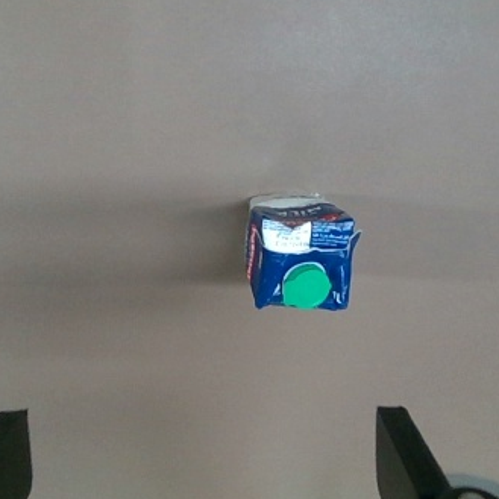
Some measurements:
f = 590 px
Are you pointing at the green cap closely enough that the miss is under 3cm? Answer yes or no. no
